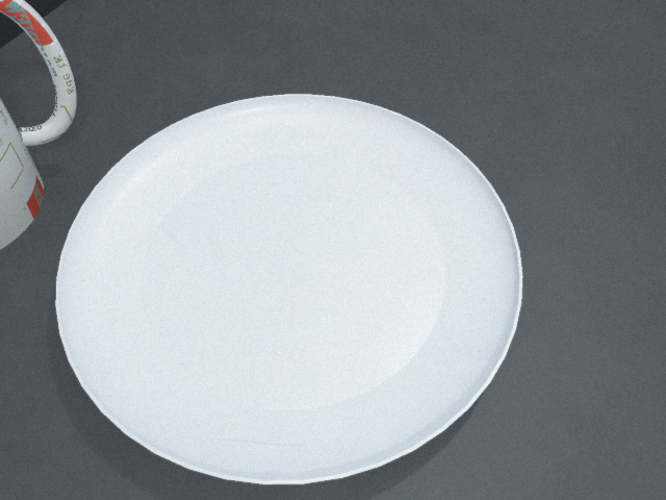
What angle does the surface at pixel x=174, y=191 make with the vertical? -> 75 degrees.
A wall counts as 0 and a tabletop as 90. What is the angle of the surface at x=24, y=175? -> 5 degrees.
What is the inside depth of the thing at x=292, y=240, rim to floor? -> 2 centimetres.
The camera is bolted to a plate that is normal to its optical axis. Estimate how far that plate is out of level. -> 35 degrees.
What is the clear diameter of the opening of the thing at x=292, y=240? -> 22 centimetres.
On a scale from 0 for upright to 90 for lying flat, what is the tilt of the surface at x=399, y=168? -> 74 degrees.
